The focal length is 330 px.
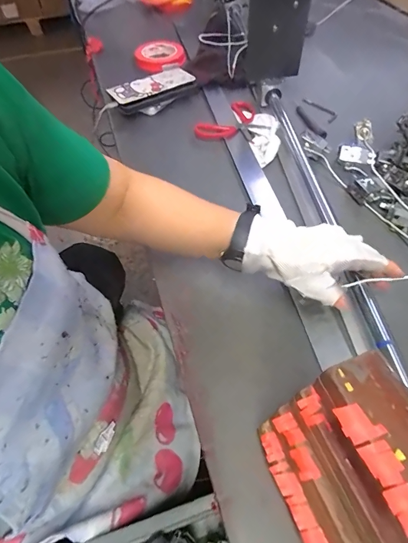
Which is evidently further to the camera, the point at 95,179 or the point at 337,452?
the point at 95,179

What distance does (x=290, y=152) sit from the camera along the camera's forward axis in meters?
0.541

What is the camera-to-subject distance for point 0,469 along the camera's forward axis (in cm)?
21.8

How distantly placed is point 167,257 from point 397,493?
348mm

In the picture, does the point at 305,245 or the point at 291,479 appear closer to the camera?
the point at 291,479

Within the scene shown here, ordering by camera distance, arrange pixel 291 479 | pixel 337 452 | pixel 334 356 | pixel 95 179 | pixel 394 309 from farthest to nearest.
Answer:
pixel 394 309, pixel 334 356, pixel 95 179, pixel 291 479, pixel 337 452

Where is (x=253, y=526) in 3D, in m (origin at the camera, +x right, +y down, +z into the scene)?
(0.042, 0.215, 0.279)

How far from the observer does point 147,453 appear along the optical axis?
450mm

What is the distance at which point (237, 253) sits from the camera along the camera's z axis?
33.5 centimetres

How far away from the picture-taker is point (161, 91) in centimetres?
62.4

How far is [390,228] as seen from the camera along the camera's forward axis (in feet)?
1.523

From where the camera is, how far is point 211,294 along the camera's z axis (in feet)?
1.342

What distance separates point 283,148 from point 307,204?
0.426 feet

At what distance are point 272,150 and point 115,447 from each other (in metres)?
0.500

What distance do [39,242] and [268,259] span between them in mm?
205

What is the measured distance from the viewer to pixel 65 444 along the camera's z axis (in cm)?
27.5

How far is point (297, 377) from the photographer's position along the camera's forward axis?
354 millimetres

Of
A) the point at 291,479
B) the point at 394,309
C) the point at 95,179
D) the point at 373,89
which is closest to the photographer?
the point at 291,479

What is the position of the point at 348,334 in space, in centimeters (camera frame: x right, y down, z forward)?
(16.2, 7.1, 37.2)

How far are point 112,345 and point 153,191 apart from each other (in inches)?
7.29

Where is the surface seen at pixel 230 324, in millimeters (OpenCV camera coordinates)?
(31, 63, 389)

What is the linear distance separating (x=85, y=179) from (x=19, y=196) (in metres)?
0.081

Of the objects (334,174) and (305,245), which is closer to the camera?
(305,245)
